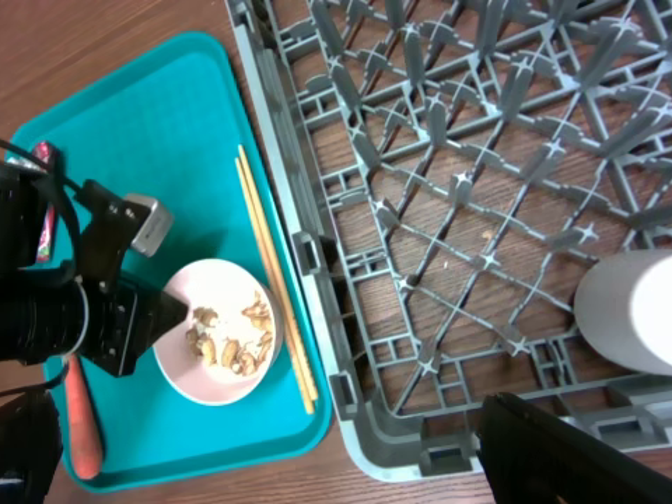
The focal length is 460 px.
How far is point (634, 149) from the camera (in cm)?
31.3
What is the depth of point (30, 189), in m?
0.254
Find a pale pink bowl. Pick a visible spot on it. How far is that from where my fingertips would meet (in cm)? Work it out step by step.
Where the fingertips would meet: at (267, 416), depth ≈ 9.5 cm
Pale pink bowl: at (212, 284), depth ≈ 40.8 cm
Ahead = object depth - fingertip depth = 40.8 - 9.5 = 31.3 cm
Right of the fingertips ≈ -5.1 cm
Down from the fingertips ≈ -0.3 cm
Straight-line distance = sqrt(ahead^2 + right^2 + down^2) = sqrt(31.3^2 + (-5.1)^2 + (-0.3)^2) = 31.7 cm
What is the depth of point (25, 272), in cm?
29.2
